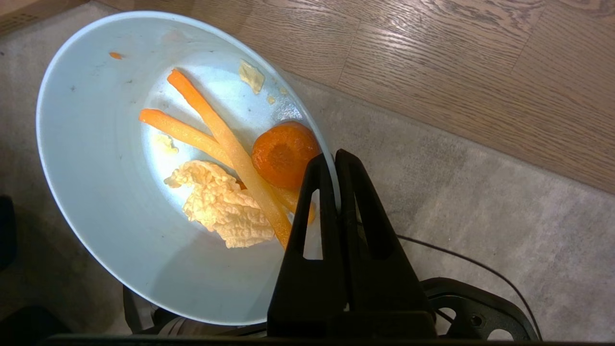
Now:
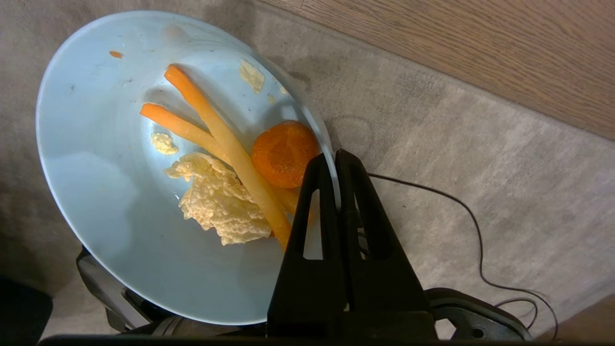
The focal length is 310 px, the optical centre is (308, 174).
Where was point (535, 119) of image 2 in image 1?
[570, 186]
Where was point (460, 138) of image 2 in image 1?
[490, 202]
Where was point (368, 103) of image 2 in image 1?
[395, 163]
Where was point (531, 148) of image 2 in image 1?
[573, 218]
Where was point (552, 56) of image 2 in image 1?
[570, 124]
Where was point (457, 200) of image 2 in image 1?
[499, 275]
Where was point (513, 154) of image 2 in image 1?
[554, 224]
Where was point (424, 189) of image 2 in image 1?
[461, 258]
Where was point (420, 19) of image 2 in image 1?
[436, 92]
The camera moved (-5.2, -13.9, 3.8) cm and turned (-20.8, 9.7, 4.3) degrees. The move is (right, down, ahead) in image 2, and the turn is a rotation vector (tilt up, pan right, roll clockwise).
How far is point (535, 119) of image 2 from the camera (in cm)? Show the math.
Same point in image 1: (570, 186)
Lens distortion: small
Without the rotation = (570, 186) rotated by (20.8, -9.7, -4.3) degrees = (499, 58)
Parallax in y = 58 − 119 = -61 px
Pixels from centre = 58 − 174 = -116 px
Depth = (focal length × move down − pixels from centre × move ahead) ÷ parallax = (310 × (-13.9) − (-116) × 3.8) ÷ (-61) = (-4309 − (-440.8)) ÷ (-61) = -3868.2 ÷ (-61) = 63.4 cm
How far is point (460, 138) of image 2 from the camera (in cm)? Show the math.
Same point in image 1: (490, 202)
Lens distortion: small
Without the rotation = (490, 202) rotated by (20.8, -9.7, -4.3) degrees = (428, 78)
Parallax in y = 78 − 138 = -60 px
Pixels from centre = 78 − 174 = -96 px
Depth = (focal length × move down − pixels from centre × move ahead) ÷ parallax = (310 × (-13.9) − (-96) × 3.8) ÷ (-60) = (-4309 − (-364.8)) ÷ (-60) = -3944.2 ÷ (-60) = 65.7 cm
